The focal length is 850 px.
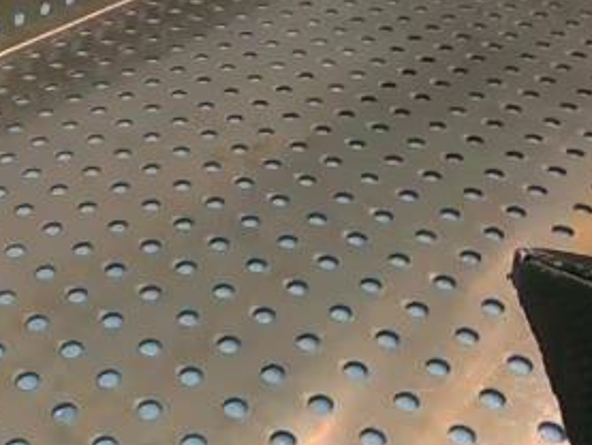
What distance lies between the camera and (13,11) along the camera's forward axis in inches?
13.37

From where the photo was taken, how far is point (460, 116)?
32.7 centimetres

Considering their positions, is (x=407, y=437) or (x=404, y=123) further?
(x=404, y=123)

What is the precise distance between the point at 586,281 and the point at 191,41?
289mm

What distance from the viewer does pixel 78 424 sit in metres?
0.204

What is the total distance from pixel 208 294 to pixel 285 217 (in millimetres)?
43

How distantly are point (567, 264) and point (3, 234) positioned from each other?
0.195m

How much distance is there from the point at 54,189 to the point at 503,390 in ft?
0.497

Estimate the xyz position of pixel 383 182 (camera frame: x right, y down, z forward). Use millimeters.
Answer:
(28, -13, 291)

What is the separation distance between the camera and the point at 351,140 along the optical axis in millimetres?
310

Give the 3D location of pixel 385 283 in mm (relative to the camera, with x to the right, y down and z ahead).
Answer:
(25, 17, 252)

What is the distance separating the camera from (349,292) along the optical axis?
9.77 inches

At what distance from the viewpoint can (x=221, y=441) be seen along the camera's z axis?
0.205m

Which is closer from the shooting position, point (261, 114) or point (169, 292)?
point (169, 292)

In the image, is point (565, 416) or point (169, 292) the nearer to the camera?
point (565, 416)

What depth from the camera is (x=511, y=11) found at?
402mm

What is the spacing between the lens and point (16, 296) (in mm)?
235

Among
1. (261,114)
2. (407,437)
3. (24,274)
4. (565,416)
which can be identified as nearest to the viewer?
(565,416)

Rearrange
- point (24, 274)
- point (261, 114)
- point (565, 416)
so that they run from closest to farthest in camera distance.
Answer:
1. point (565, 416)
2. point (24, 274)
3. point (261, 114)

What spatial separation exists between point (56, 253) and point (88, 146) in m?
0.057

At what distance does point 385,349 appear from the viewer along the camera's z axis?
0.232 meters

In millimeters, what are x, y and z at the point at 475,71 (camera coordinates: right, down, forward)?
(71, -62, 355)

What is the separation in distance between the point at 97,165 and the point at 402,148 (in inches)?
4.26
